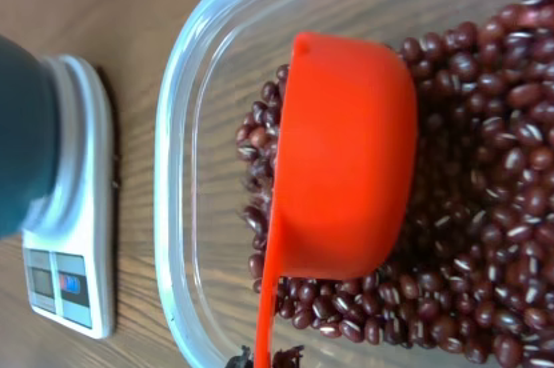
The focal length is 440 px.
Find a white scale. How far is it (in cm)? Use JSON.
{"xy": [68, 256], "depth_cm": 33.2}
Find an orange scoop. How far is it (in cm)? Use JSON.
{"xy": [345, 166], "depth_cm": 9.5}
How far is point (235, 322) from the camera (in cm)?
22.5
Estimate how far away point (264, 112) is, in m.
0.141
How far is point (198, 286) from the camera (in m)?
0.249
